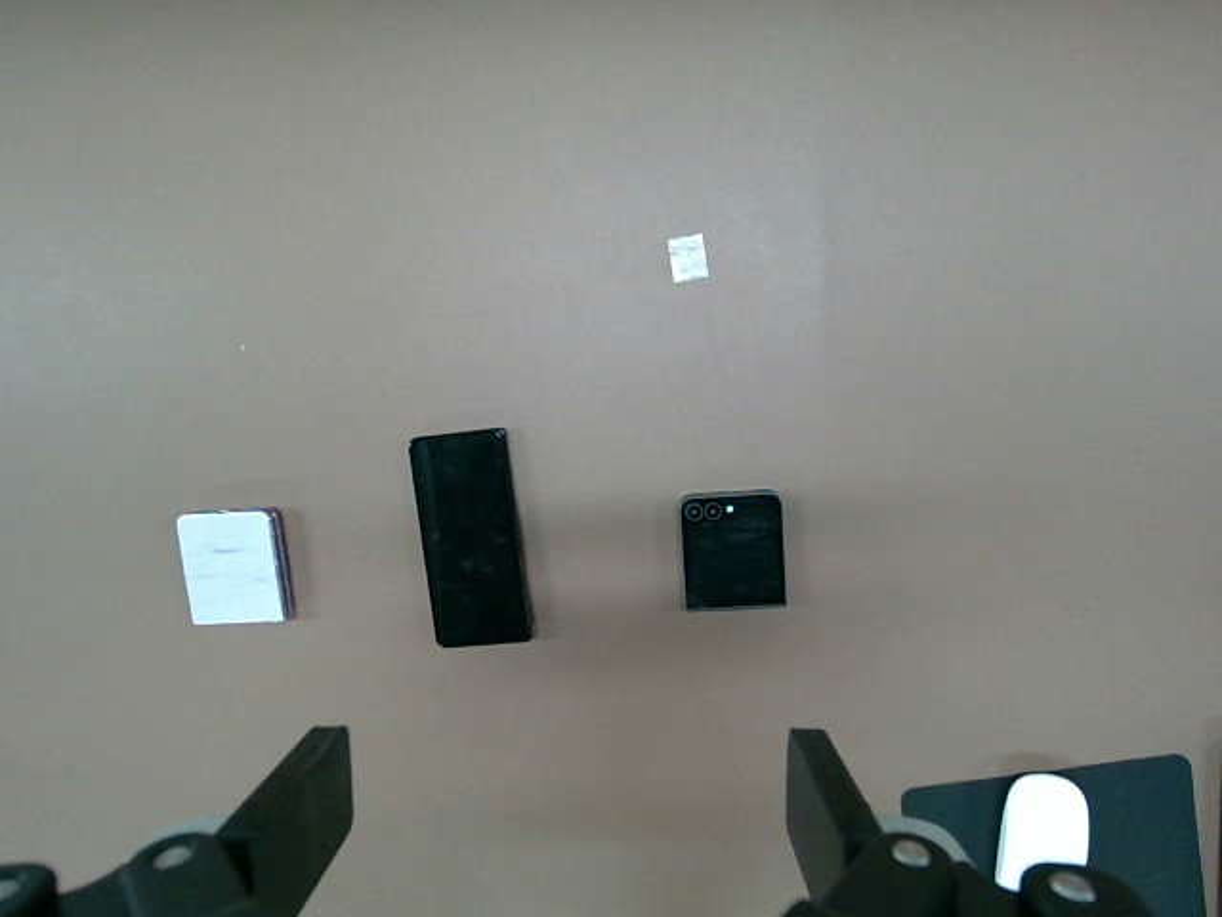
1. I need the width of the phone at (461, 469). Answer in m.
about 0.071 m
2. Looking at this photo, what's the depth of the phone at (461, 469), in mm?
about 530 mm
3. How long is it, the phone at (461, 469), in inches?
about 6.2 in
